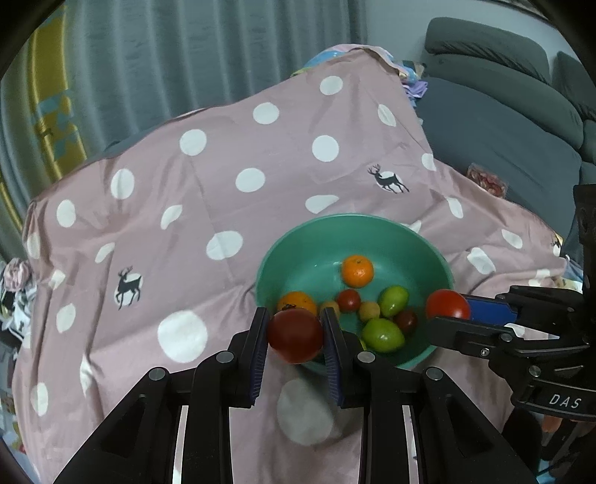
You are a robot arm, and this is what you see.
Estimate, in the real 3D scene, the distance from the spot at pixel (282, 226) to the spot at pixel (141, 310).
(1) 42.9 centimetres (2) 28.1 centimetres (3) 18.4 centimetres (4) 12.0 centimetres
Answer: (2)
Distance of the spot at pixel (425, 412) from the lens?
(1) 5.2 centimetres (2) 1.8 centimetres (3) 3.1 centimetres
Answer: (1)
Is the spot at pixel (282, 226) more remote from the camera than the spot at pixel (365, 226)?
(1) Yes (2) No
Answer: (1)
Can you tell how far the spot at pixel (141, 310) is from the camera?
(1) 15.9 centimetres (2) 52.5 centimetres (3) 28.9 centimetres
Answer: (3)
Which one is closer up, the spot at pixel (309, 213) or the spot at pixel (309, 152)?
(1) the spot at pixel (309, 152) (2) the spot at pixel (309, 213)
Answer: (2)
